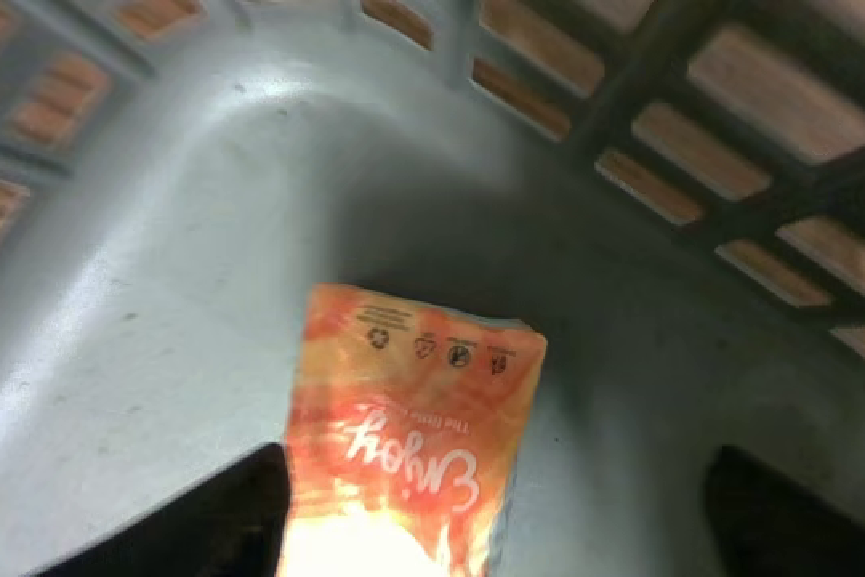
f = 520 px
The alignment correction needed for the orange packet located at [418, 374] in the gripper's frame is 0.015m left and 0.008m up.
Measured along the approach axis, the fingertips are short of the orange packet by 0.019m.
